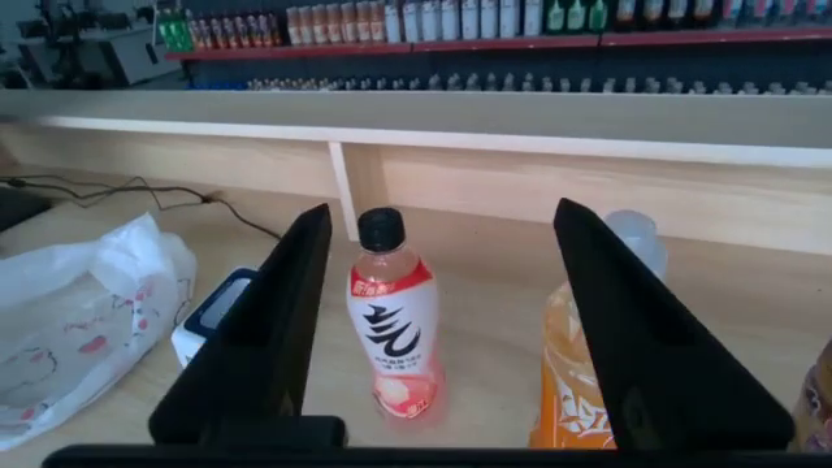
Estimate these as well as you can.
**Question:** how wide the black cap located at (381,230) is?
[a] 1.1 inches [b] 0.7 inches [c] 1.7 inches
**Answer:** a

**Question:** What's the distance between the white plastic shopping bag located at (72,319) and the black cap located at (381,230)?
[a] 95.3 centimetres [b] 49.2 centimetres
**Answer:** b

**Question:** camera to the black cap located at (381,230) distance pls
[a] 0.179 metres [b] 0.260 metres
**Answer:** b

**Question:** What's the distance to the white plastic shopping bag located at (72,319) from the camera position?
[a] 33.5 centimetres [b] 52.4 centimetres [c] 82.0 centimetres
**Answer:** b

